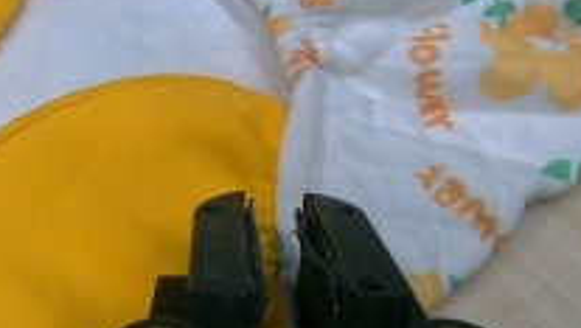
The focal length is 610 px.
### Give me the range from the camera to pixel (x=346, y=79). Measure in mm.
123 millimeters

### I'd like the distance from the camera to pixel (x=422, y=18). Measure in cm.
13.8 centimeters

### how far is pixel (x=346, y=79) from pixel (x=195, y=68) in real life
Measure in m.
0.031 meters

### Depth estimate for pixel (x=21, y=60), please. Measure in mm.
135 millimeters

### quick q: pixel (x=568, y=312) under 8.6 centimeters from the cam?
no

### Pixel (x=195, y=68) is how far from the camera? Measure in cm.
12.7 centimeters

